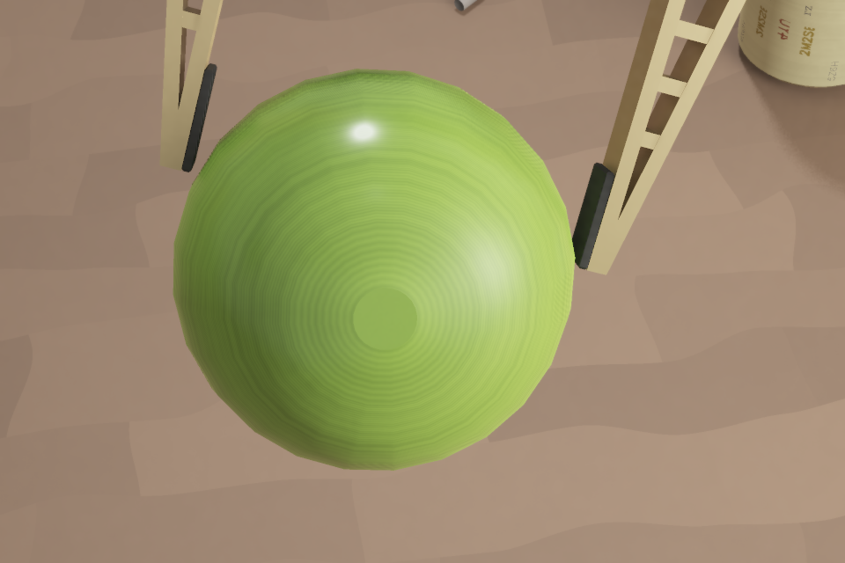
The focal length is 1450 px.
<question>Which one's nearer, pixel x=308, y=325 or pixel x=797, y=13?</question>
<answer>Pixel x=308, y=325 is nearer.</answer>
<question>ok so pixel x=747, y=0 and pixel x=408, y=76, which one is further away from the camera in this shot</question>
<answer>Pixel x=747, y=0 is the farther one.</answer>
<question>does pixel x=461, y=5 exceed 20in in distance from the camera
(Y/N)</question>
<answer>Y</answer>
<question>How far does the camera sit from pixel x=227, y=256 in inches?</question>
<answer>Approximately 10.5in.</answer>
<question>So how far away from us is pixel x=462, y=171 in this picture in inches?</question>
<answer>Maybe 10.5in.</answer>
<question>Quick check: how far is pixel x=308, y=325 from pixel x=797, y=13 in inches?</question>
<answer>Looks like 16.8in.</answer>
